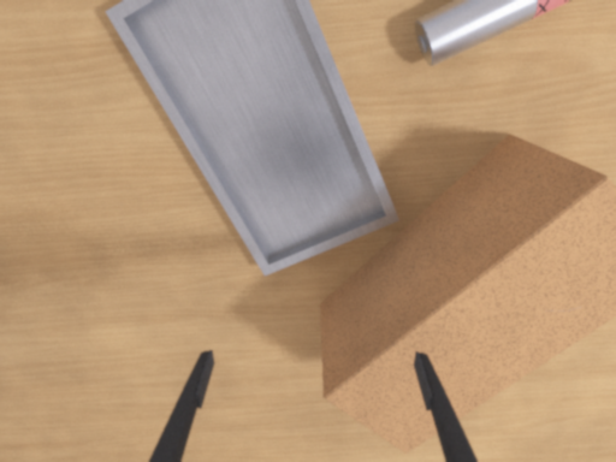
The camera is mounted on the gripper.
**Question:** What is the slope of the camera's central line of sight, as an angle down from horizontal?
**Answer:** 65°

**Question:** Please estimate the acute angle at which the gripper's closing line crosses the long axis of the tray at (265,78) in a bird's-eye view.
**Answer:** 65°

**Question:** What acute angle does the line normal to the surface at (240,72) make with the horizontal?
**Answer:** 90°

